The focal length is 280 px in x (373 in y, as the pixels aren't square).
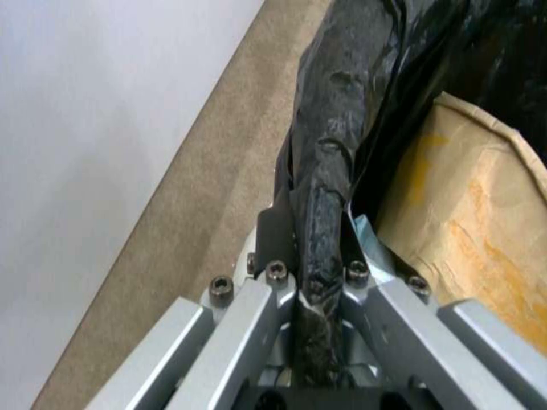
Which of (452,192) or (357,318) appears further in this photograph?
(452,192)

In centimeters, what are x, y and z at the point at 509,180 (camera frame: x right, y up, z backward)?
(12.3, 1.0, -14.4)

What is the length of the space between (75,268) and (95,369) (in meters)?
0.130

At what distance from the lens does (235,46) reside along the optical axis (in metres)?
0.763

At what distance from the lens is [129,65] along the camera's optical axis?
37.2 cm

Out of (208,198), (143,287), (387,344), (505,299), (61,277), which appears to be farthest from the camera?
(208,198)

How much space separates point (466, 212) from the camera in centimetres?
15.0

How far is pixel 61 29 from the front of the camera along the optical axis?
0.866 feet

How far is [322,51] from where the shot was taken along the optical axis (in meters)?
0.118

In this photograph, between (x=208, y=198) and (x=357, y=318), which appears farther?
(x=208, y=198)

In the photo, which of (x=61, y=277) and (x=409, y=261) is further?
(x=61, y=277)

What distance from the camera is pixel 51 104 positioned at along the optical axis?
280 mm

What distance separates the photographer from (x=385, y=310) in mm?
80

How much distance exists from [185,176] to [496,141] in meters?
0.549

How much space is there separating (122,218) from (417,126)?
1.564 feet

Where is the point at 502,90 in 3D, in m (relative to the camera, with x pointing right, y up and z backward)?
(0.139, 0.052, -0.167)

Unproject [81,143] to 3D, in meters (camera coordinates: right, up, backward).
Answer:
(-0.235, 0.057, -0.339)

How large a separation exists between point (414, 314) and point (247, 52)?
0.816 m

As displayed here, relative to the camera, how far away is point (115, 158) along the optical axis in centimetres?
41.7

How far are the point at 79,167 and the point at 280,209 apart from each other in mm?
341

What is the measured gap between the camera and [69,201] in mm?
355

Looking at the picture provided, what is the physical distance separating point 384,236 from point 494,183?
0.198 feet

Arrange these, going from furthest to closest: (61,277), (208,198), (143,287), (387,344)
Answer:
(208,198) > (143,287) > (61,277) > (387,344)
